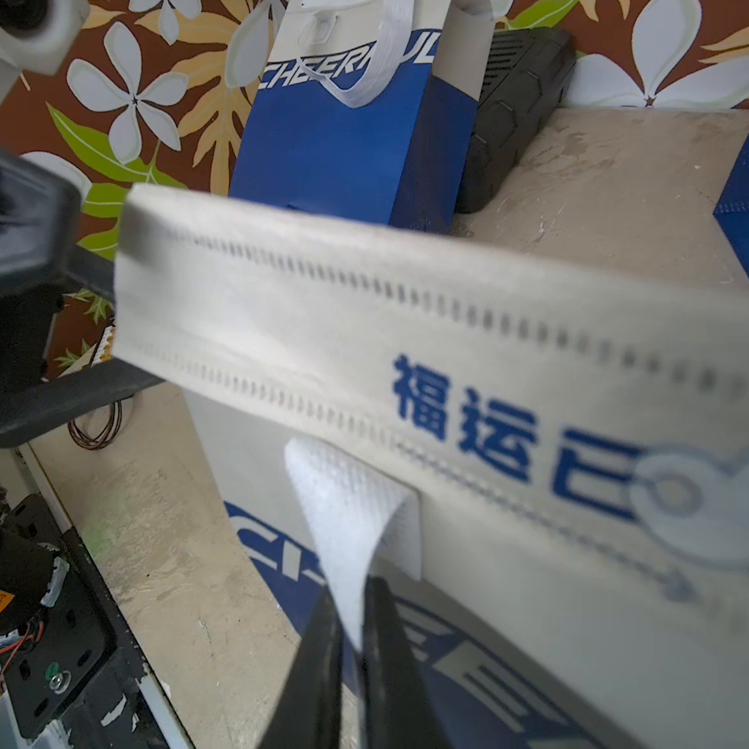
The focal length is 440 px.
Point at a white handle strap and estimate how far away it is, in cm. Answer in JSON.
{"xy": [362, 92], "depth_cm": 35.8}
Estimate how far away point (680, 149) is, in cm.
45.2
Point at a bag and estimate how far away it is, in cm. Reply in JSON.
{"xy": [358, 130], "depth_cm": 36.6}
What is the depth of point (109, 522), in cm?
39.5
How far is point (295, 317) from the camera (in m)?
0.080
